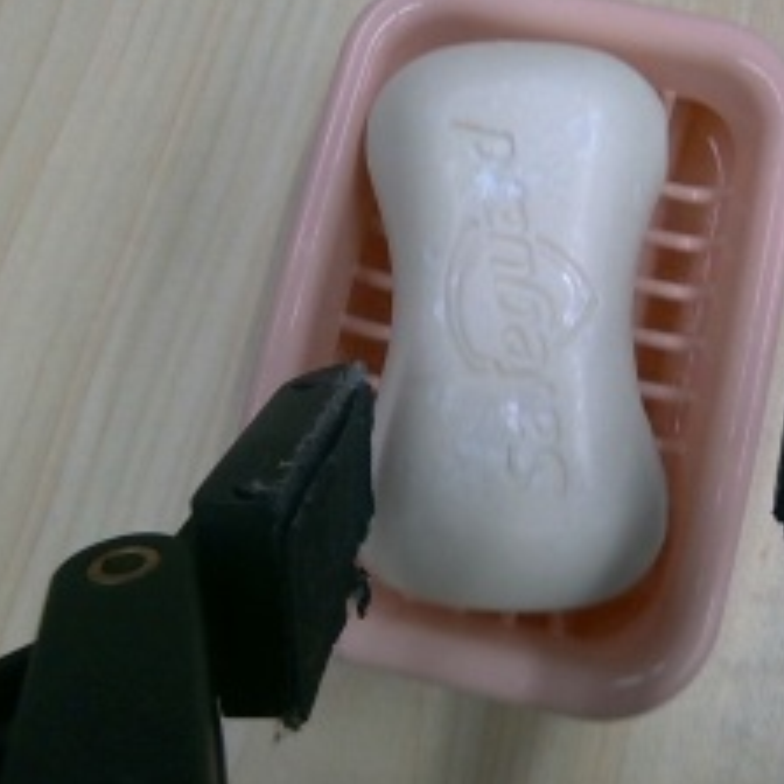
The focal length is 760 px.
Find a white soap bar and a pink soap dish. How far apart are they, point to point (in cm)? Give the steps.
White soap bar: pixel (519, 124), depth ~ 11.7 cm
Pink soap dish: pixel (596, 659), depth ~ 12.4 cm
Gap in the image plane ~ 8.7 cm
Depth gap = 12.4 - 11.7 = 0.7 cm
Distance = sqrt(gap in the image plane**2 + depth gap**2) = sqrt(8.7**2 + 0.7**2) = 8.7 cm
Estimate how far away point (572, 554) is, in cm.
11.3
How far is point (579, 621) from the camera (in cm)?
12.9
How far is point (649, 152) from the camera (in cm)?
12.3
